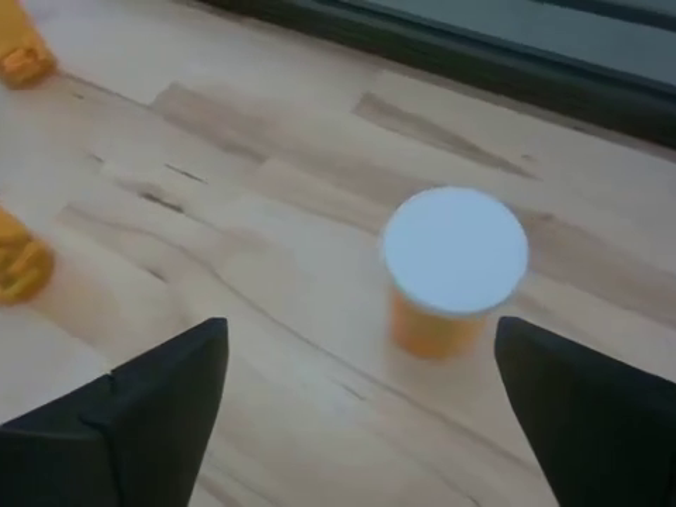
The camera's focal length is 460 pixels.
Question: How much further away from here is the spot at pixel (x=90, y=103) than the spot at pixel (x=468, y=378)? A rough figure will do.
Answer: 93 mm

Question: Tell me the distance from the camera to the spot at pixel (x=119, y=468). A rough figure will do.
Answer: 60 mm

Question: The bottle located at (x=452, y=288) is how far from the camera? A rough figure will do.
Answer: 140 mm

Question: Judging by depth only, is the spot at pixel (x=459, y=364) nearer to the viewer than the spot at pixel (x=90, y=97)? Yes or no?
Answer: yes

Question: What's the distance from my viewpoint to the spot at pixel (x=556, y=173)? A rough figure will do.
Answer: 234 mm

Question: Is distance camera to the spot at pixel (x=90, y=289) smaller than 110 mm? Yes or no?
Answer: no

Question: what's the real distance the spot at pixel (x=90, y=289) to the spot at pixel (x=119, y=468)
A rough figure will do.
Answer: 188 mm

